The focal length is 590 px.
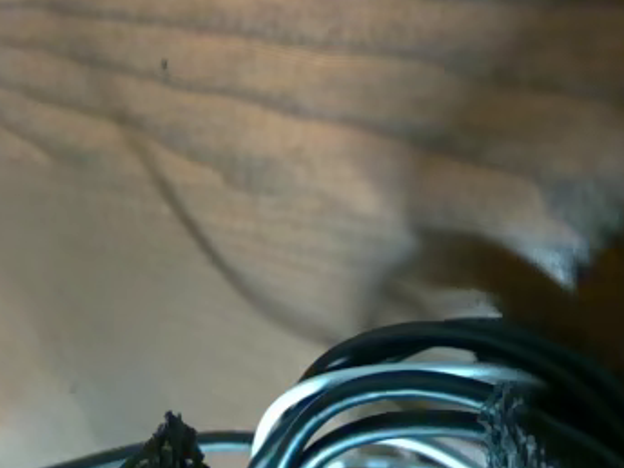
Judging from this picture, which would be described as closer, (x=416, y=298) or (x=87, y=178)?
(x=416, y=298)

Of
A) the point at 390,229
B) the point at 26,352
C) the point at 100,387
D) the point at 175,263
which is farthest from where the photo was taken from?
the point at 26,352

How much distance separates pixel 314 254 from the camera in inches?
5.45

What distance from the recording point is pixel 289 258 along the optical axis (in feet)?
0.47

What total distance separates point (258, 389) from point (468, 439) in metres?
0.07

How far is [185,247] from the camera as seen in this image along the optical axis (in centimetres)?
17.1

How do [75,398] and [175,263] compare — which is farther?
[75,398]

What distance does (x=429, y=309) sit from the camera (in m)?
0.12

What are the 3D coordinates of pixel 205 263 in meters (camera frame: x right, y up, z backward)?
(-0.030, -0.009, -0.168)

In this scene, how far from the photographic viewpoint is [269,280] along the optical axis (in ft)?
0.50

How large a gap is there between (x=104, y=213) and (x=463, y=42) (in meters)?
0.14

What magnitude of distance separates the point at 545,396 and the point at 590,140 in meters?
0.05

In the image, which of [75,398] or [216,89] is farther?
[75,398]

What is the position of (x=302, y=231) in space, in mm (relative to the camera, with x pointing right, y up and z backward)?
(-2, 1, -138)

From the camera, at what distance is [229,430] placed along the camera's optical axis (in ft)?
0.63

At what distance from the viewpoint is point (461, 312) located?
4.64 inches

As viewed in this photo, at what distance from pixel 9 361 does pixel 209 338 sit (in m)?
0.19

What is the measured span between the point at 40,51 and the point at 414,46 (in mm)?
130

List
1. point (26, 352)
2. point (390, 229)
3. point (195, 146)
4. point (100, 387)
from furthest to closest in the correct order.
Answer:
point (26, 352) > point (100, 387) > point (195, 146) > point (390, 229)

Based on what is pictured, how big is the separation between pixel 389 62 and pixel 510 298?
0.05 meters

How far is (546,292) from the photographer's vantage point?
0.10 meters

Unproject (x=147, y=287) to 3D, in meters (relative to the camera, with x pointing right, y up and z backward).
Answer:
(-0.054, -0.018, -0.193)

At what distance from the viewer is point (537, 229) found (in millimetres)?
101
